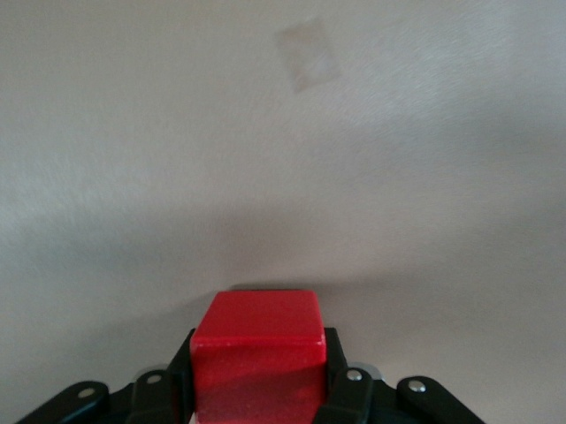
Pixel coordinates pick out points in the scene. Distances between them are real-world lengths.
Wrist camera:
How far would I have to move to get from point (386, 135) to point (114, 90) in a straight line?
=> 12.9 cm
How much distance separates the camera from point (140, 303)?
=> 17.2 cm
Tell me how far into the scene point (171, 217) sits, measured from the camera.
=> 16.6 cm
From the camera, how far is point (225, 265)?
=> 17.0 cm
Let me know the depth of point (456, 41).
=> 15.8 cm
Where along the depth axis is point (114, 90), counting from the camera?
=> 15.8 cm
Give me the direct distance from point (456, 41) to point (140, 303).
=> 19.8 cm
